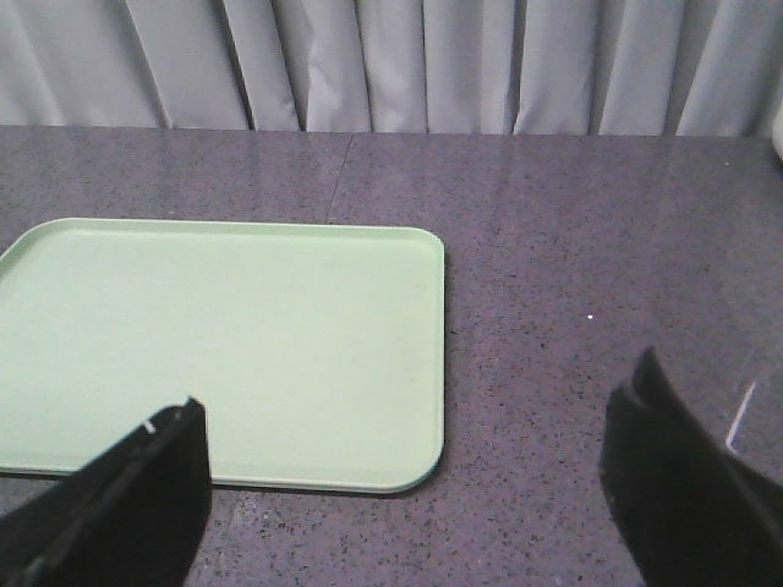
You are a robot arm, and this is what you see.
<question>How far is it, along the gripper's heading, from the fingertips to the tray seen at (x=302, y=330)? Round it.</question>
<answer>12 in</answer>
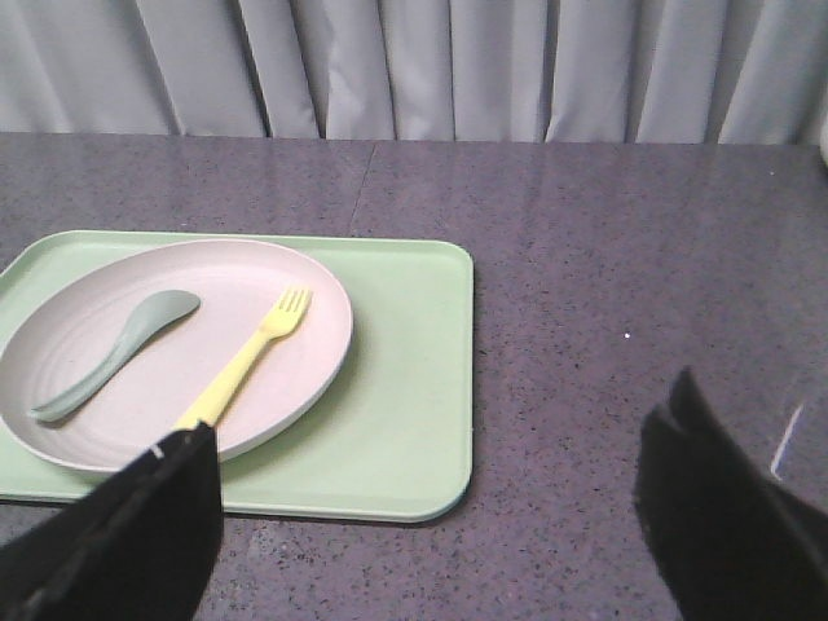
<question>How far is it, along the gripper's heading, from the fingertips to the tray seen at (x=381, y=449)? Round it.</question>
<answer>9 in</answer>
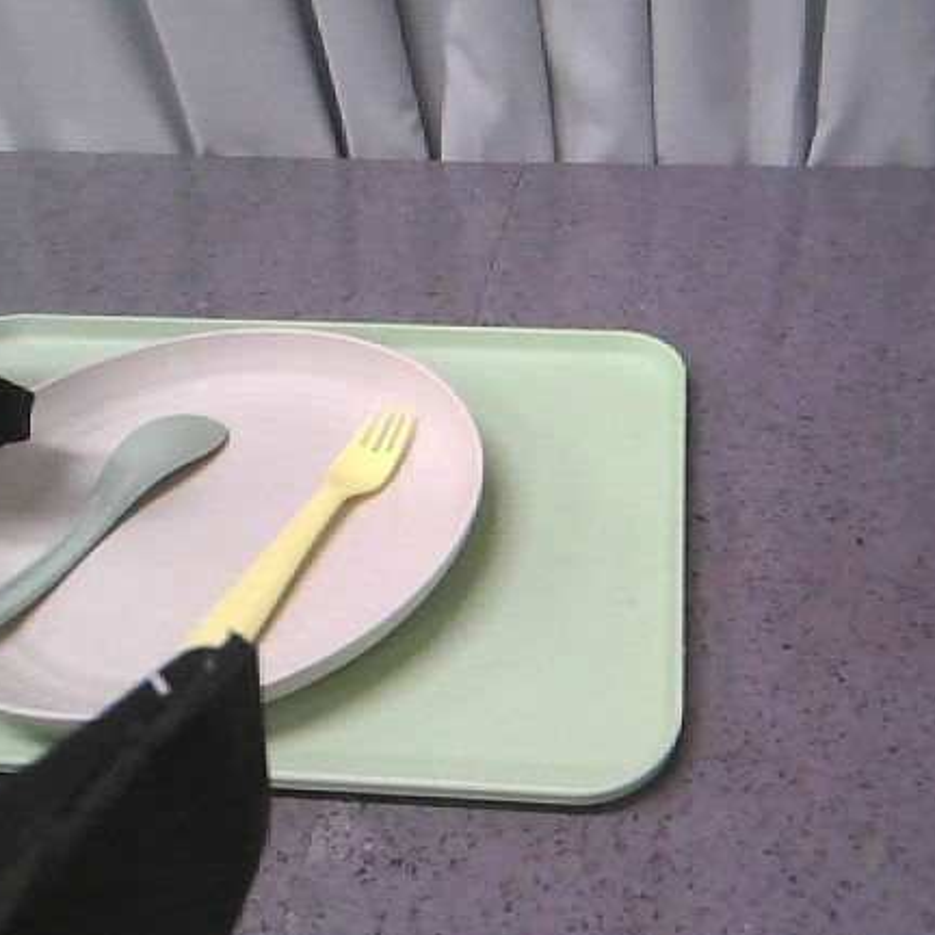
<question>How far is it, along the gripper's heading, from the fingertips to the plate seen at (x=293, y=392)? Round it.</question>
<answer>15 in</answer>
